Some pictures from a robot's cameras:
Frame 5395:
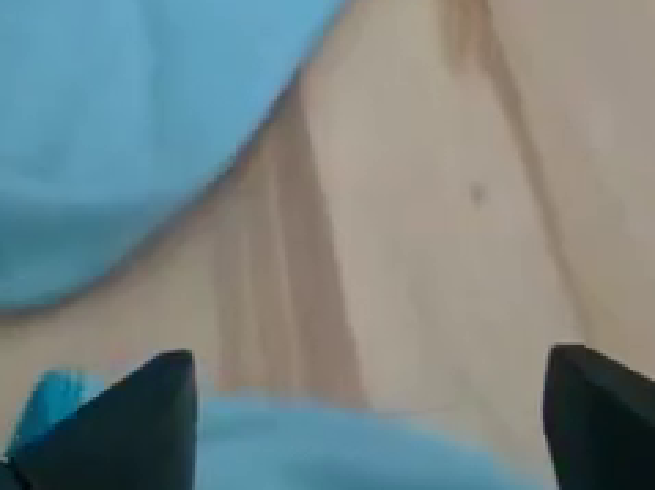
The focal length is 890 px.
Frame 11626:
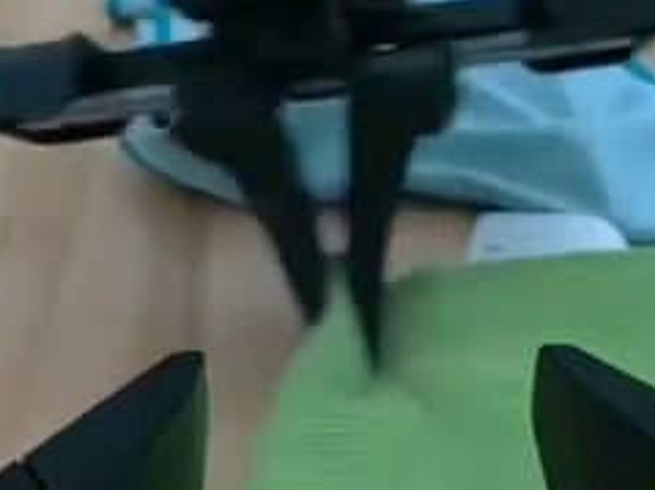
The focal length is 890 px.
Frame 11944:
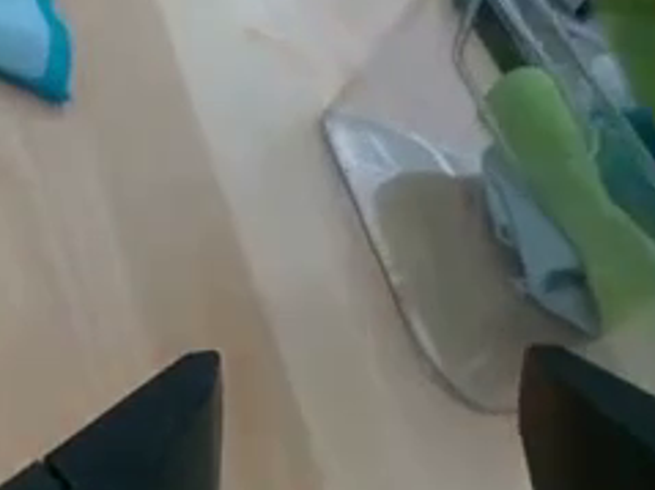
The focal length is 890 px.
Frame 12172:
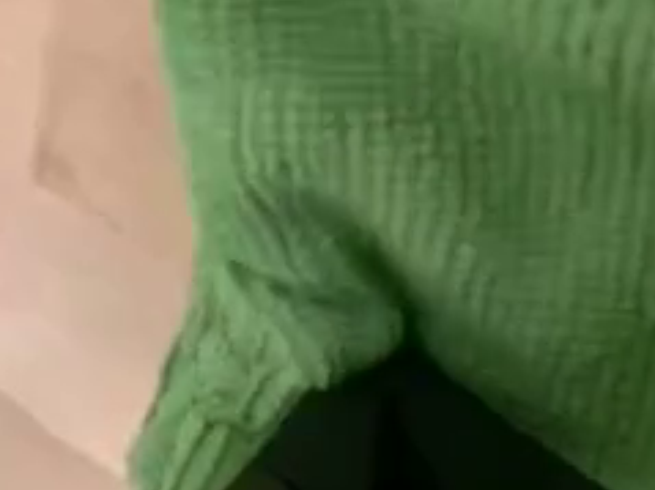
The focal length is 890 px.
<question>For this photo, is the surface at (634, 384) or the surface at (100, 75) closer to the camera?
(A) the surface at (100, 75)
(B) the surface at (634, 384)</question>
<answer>B</answer>
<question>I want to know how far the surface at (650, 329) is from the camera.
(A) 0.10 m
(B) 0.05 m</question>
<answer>A</answer>
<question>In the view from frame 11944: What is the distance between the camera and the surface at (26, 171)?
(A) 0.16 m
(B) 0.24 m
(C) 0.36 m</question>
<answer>B</answer>
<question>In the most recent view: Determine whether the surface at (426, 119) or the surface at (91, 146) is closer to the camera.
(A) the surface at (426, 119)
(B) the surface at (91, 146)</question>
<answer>A</answer>
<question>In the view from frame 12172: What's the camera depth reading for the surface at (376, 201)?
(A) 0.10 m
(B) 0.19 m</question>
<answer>A</answer>
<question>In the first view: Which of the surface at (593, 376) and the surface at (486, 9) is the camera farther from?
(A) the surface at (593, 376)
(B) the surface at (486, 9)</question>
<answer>B</answer>
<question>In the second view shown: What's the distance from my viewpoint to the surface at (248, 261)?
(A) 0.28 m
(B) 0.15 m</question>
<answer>A</answer>
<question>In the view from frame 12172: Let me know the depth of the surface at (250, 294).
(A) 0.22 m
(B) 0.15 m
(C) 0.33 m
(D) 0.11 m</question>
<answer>D</answer>
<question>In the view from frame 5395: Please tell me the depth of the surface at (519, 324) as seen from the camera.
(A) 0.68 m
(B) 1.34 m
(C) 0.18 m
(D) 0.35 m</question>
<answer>C</answer>
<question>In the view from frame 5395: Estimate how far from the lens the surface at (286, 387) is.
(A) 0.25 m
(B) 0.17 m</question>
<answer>B</answer>
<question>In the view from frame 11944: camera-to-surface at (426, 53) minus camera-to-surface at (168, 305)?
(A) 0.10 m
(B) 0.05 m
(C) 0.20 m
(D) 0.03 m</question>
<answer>A</answer>
